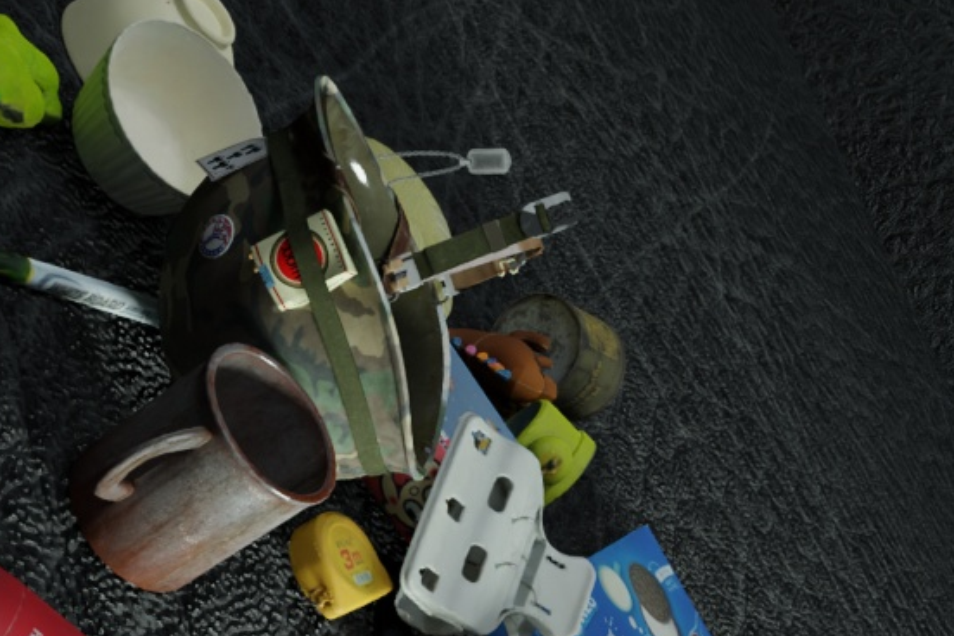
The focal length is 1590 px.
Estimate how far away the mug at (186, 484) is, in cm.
78.2
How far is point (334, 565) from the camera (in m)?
0.908
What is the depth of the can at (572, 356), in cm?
128.4
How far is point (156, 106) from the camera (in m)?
0.921
